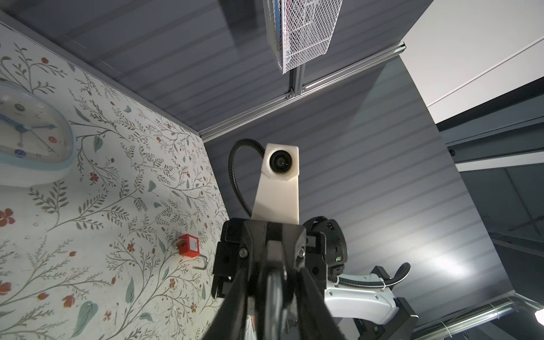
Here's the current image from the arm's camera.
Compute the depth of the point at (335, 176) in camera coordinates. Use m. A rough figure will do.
Around 0.81 m.
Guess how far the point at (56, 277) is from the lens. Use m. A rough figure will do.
About 0.20 m.
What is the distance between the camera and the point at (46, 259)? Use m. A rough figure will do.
0.20 m or so.
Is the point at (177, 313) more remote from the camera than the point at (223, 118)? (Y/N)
N
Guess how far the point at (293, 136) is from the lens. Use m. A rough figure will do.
About 0.84 m.
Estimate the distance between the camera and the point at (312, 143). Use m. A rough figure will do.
Around 0.83 m.
